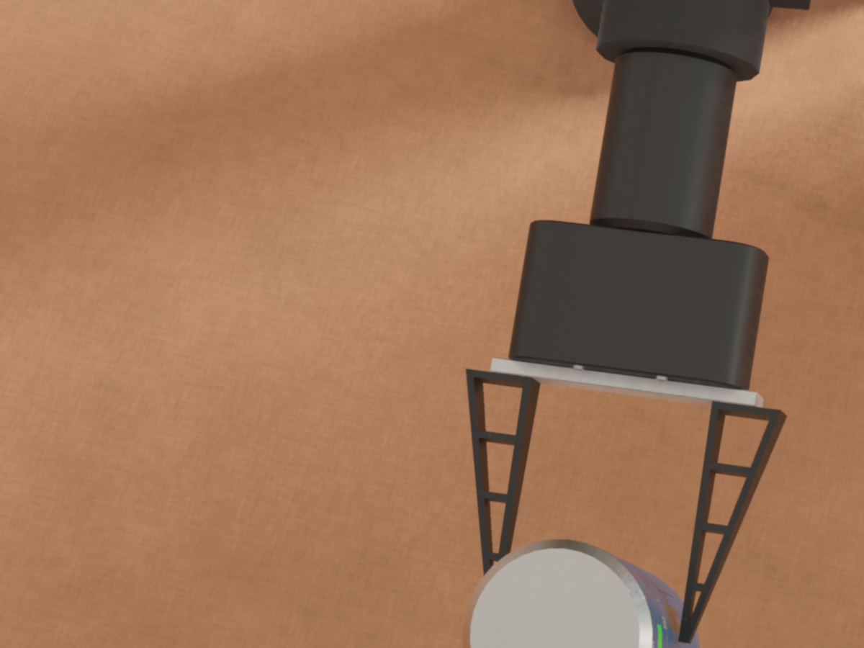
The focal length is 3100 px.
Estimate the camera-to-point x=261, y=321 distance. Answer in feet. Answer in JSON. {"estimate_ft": 5.2}
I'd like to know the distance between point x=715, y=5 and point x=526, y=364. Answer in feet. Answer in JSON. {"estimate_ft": 0.5}
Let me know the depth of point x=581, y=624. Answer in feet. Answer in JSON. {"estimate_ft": 3.9}
